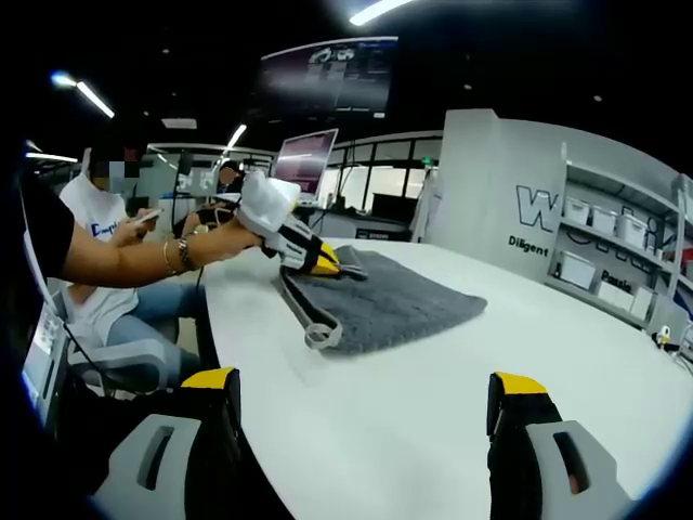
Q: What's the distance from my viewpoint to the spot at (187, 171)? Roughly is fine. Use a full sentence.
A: From where the picture was taken, the spot at (187, 171) is about 260 centimeters away.
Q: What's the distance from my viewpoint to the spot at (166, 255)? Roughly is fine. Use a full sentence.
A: From where the picture was taken, the spot at (166, 255) is about 25 centimeters away.
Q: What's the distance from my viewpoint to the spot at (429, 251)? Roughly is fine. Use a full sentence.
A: From where the picture was taken, the spot at (429, 251) is about 104 centimeters away.
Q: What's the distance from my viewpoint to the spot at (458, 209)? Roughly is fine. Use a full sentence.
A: From where the picture was taken, the spot at (458, 209) is about 269 centimeters away.
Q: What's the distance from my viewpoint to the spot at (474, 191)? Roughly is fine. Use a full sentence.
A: From where the picture was taken, the spot at (474, 191) is about 252 centimeters away.
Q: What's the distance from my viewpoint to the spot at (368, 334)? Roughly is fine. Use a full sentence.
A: From where the picture was taken, the spot at (368, 334) is about 24 centimeters away.
